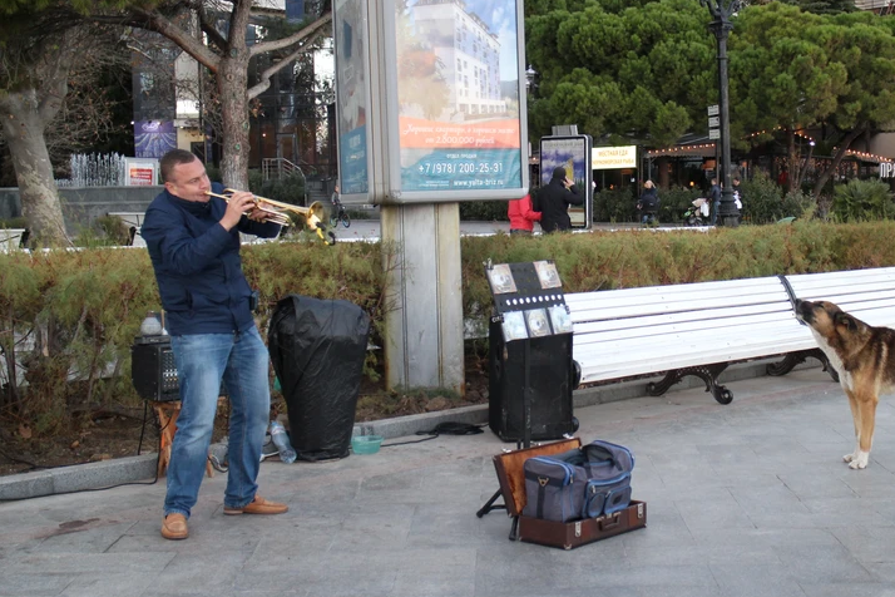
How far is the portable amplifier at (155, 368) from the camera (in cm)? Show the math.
Edge pixels: (155, 335), (155, 402)
Actual span ≈ 36.9 cm
Span in pixels = 402 - 335 = 67 px
Focal length ≈ 1070 px
Depth = focal length × actual span / span in pixels = 1070 × 36.9 / 67 = 589.3 cm
